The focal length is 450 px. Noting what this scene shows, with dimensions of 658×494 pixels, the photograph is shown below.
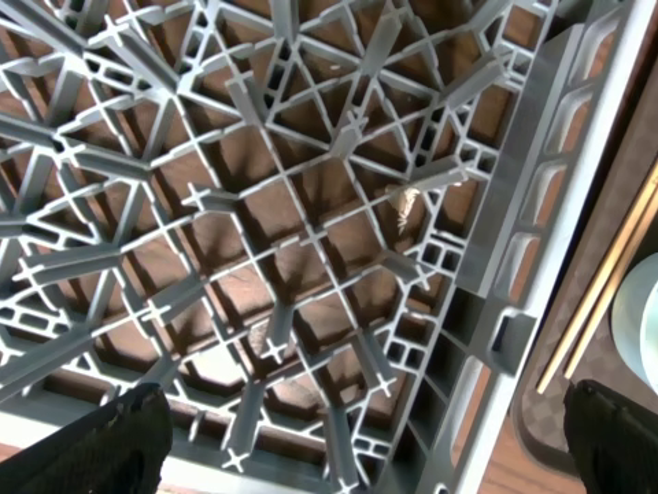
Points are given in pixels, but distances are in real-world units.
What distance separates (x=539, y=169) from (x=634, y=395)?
205 mm

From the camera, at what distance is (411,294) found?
29.7 cm

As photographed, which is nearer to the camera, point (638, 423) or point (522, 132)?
point (638, 423)

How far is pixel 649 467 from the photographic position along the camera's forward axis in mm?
66

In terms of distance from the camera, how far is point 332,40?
0.918 feet

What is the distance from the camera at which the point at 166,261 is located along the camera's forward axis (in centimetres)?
29.1

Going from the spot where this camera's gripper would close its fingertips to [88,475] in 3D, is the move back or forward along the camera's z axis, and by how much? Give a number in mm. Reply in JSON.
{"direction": "back", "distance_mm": 23}

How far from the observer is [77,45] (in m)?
0.258

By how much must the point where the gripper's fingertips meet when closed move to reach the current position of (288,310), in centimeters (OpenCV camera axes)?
(-3.1, 0.5, 18.1)

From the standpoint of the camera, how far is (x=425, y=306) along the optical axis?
29.8cm

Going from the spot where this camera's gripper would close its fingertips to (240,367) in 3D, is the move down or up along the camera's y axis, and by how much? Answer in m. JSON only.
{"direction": "down", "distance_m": 0.043}

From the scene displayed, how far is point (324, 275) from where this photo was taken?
0.297m

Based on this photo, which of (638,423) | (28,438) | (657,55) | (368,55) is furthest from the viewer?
(657,55)

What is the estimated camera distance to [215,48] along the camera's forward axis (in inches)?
10.84

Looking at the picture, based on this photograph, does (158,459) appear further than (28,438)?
No

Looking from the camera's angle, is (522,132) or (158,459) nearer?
(158,459)

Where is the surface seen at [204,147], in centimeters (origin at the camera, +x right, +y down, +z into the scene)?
(-7.6, -6.2, 28.3)

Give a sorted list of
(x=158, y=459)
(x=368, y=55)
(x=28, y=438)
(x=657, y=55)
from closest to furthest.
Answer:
(x=158, y=459) < (x=368, y=55) < (x=28, y=438) < (x=657, y=55)

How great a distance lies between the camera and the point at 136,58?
0.686 feet

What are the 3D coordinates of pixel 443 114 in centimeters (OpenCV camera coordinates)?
(7.3, -8.4, 27.9)

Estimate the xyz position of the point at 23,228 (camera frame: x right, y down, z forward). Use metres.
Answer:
(-0.176, -0.011, 0.270)

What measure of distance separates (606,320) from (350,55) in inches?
10.14

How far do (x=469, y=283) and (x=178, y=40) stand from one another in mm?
231

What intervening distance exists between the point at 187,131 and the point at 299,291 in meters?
0.123

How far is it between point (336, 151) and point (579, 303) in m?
0.205

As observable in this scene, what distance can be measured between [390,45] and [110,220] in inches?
7.73

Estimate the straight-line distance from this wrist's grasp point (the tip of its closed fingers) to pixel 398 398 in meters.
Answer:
0.226
